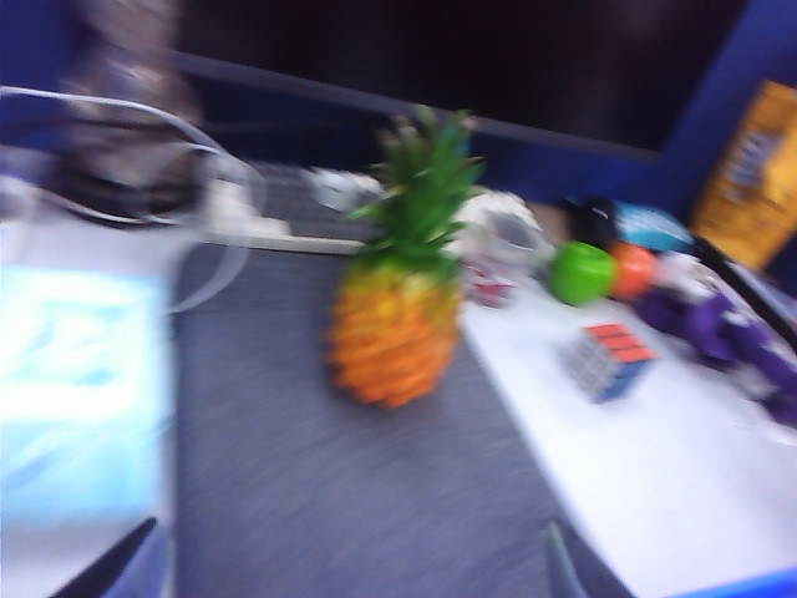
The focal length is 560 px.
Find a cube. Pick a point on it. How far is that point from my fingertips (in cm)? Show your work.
Where the fingertips would meet: at (353, 527), depth ~ 9.5 cm
Cube: at (607, 360), depth ~ 56.8 cm
Forward = object depth - fingertip depth = 56.8 - 9.5 = 47.3 cm
Right of the fingertips ~ 20.8 cm
Down from the fingertips ~ 2.2 cm
Total distance = sqrt(forward**2 + right**2 + down**2) = sqrt(47.3**2 + 20.8**2 + 2.2**2) = 51.7 cm
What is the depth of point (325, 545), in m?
0.340
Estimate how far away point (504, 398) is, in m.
0.512
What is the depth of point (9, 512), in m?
0.301
